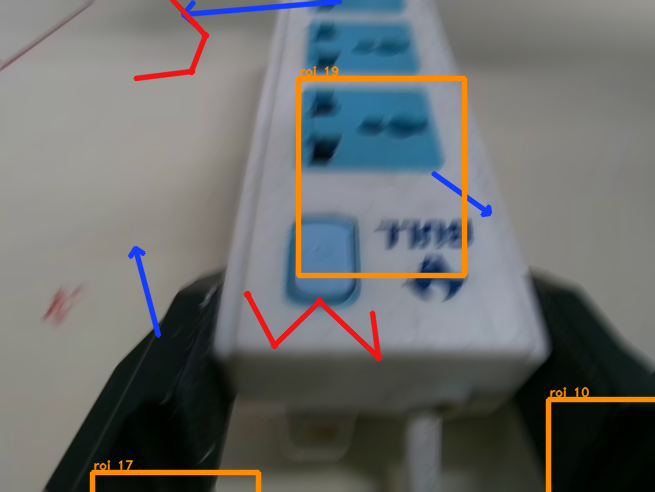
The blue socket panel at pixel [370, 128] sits 10.3 centimeters from the camera.
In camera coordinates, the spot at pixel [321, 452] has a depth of 8.4 centimeters.
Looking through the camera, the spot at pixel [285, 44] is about 12.3 centimeters away.
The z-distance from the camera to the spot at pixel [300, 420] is 7.9 centimeters.
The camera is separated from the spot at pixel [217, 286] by 7.7 centimeters.
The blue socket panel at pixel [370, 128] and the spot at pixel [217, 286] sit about 5.6 centimeters from each other.
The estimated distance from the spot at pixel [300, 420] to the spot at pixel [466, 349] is 3.6 centimeters.
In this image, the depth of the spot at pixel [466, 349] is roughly 6.5 centimeters.
